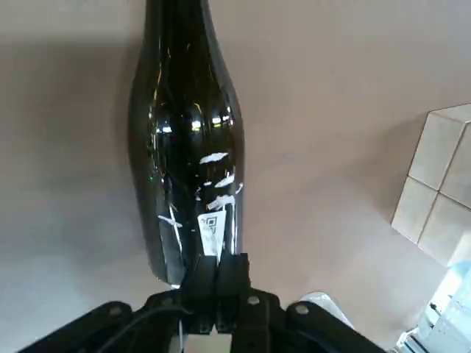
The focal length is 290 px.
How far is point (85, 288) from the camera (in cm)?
28.5
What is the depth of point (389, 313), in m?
0.662
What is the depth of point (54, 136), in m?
0.210
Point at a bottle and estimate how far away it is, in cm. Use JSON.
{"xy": [185, 129], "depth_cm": 17.2}
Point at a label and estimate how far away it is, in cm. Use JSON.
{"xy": [211, 222], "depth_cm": 20.1}
